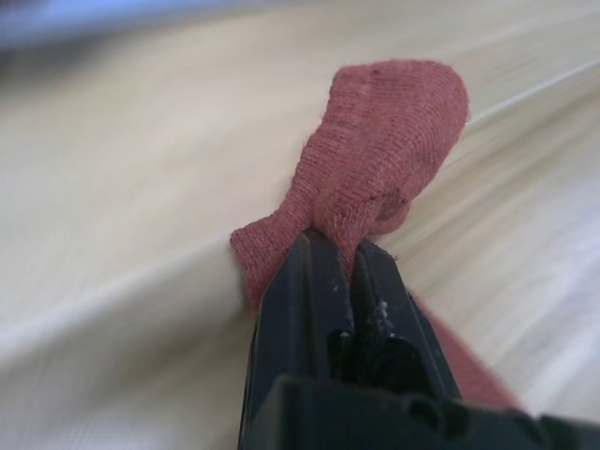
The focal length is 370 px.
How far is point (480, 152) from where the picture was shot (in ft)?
0.509

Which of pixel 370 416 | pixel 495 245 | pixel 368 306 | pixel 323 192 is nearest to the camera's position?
pixel 370 416

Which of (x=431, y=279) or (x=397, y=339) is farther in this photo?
(x=431, y=279)

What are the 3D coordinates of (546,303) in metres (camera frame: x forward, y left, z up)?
(0.122, -0.082, -0.026)

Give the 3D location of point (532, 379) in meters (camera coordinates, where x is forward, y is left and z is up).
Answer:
(0.108, -0.069, -0.046)

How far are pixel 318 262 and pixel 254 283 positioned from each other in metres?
0.026

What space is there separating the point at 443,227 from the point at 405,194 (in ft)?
0.148

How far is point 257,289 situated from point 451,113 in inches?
2.69

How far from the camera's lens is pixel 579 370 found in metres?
0.111

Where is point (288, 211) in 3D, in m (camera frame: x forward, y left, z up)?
(0.102, 0.003, 0.003)

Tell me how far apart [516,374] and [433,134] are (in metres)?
0.075

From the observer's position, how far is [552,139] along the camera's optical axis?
6.47 inches

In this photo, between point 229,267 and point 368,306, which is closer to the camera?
point 368,306

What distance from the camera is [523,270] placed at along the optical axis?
0.127 meters

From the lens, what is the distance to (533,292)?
12.3cm

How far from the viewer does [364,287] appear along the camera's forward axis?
0.073m

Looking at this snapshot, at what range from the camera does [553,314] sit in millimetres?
120

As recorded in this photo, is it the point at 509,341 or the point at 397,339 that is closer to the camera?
the point at 397,339

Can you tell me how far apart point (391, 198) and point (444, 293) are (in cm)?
4.6

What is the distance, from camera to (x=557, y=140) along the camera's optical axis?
16.4 centimetres

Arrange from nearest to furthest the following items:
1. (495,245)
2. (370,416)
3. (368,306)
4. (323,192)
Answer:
(370,416) → (368,306) → (323,192) → (495,245)

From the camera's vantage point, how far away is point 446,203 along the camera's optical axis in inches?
5.43

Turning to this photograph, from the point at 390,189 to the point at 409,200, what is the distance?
13mm
